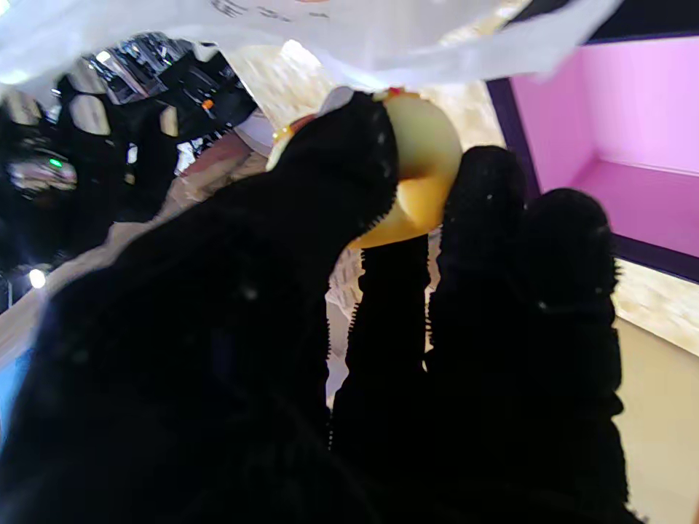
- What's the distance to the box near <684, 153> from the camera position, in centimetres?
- 22.6 centimetres
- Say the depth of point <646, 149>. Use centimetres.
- 24.3 centimetres
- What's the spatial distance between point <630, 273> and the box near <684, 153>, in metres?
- 0.144 metres
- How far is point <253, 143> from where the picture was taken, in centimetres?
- 102.0 centimetres
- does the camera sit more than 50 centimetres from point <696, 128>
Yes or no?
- no
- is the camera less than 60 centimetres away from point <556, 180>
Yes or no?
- yes
